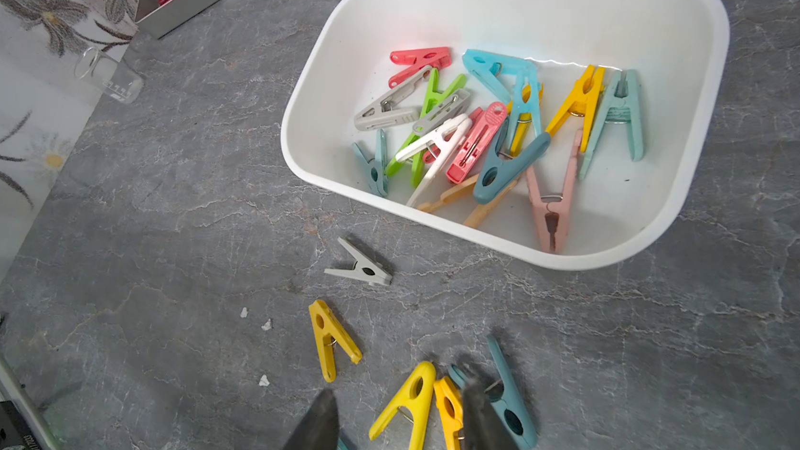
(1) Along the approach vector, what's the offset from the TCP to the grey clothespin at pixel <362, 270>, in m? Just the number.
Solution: 0.14
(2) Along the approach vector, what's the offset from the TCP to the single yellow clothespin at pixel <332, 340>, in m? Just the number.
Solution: 0.12
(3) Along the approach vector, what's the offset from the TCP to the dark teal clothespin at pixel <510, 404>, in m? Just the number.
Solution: 0.06
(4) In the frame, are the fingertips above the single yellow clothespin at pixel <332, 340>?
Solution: no
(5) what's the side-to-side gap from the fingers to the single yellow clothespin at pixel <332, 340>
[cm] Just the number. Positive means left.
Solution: 5
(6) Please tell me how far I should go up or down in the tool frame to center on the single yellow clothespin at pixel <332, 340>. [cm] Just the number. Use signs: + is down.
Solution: 10
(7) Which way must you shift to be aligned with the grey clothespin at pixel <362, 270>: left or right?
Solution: left
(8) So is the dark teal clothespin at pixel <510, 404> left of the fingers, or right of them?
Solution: right
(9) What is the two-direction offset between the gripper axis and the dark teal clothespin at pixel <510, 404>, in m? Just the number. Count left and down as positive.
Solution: [-0.07, 0.08]
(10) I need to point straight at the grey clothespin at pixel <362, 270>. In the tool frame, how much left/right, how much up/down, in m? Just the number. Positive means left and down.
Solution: [0.02, 0.05]
